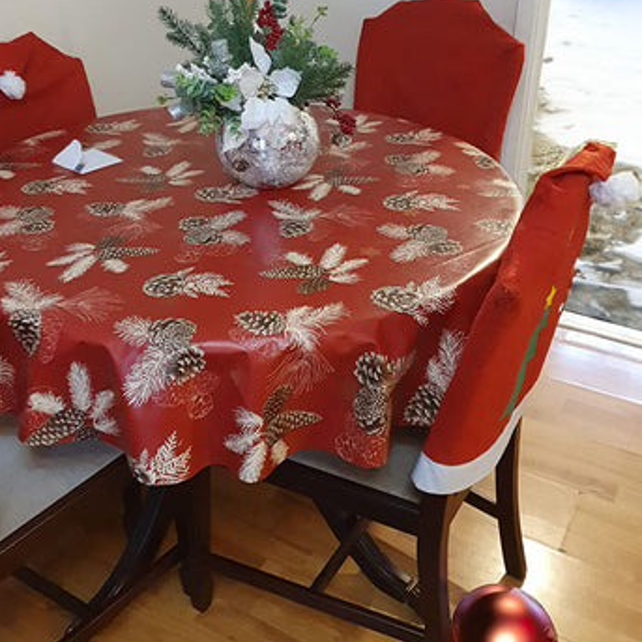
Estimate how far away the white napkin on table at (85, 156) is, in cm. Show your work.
Opposite edges: (69, 142), (119, 163)
Real size ≈ 12.0 cm
Size in pixels = √((119 − 69)² + (163 − 142)²) = 54 px
Focal length ≈ 870 px
Depth = focal length × real size ÷ size in pixels = 870 × 12.0 ÷ 54 = 193.3 cm
